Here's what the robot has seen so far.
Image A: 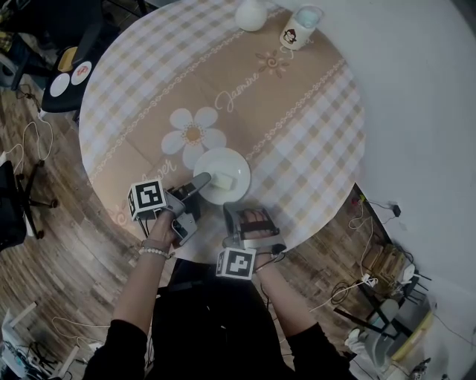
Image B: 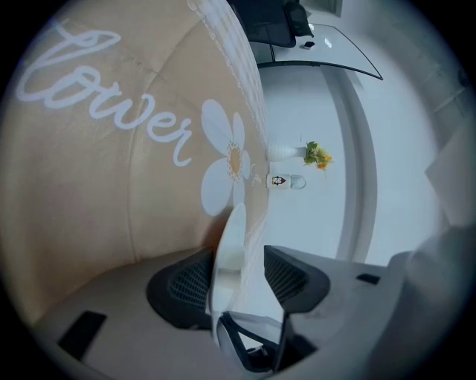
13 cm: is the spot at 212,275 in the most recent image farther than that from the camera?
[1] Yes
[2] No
2
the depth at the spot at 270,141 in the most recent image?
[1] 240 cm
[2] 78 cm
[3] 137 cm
2
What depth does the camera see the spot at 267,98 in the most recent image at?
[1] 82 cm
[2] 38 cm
1
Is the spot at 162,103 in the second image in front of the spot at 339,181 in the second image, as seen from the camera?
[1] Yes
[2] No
1
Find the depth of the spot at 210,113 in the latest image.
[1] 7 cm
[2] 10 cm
2
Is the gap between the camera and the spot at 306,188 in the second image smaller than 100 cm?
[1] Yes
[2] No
1
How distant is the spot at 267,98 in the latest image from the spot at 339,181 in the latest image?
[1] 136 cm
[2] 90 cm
2
